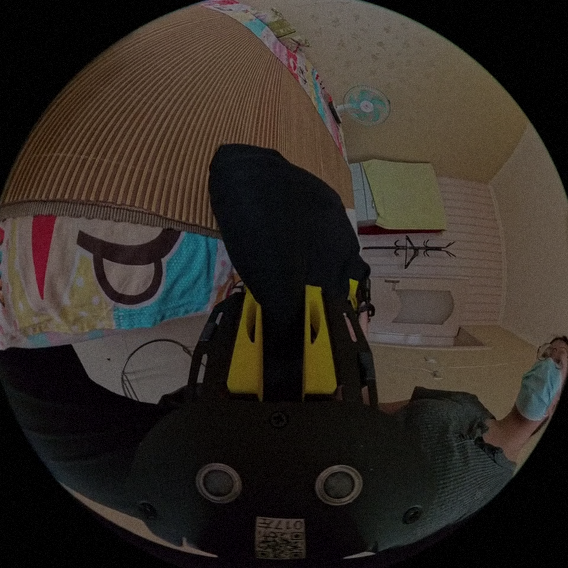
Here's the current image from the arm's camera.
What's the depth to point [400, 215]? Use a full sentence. Point [400, 215] has a depth from the camera of 1.97 m.
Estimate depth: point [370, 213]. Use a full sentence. Measured from the camera, point [370, 213] is 2.10 m away.
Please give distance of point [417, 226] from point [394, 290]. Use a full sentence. The straight-line distance between point [417, 226] and point [394, 290] is 1.11 m.
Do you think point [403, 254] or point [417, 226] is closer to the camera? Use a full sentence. Comparing point [403, 254] with point [417, 226], the nearer to the camera is point [417, 226].
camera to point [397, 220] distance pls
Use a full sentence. The picture puts point [397, 220] at a depth of 2.01 m.
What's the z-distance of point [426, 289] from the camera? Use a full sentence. The camera sees point [426, 289] at a depth of 2.17 m.
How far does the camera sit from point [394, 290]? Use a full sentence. The scene depth at point [394, 290] is 2.48 m.
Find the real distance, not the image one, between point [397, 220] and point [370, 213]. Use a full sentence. The segment joining point [397, 220] and point [370, 213] has a length of 0.44 m.
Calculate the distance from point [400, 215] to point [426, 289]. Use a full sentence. As the crow flies, point [400, 215] to point [426, 289] is 1.27 m.
